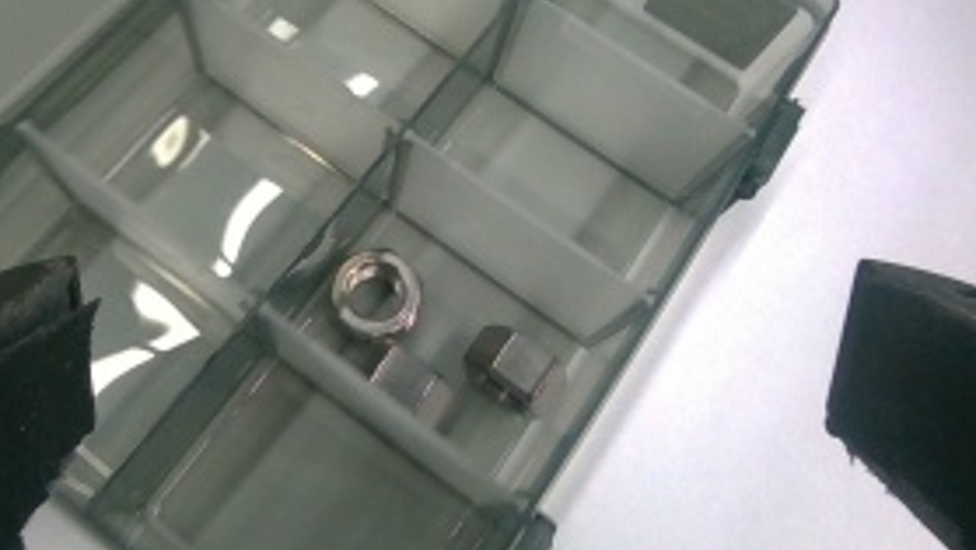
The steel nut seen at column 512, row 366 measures 1.6 cm across.
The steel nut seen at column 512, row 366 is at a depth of 18.0 cm.
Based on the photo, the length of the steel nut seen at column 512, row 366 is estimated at 2.4 cm.
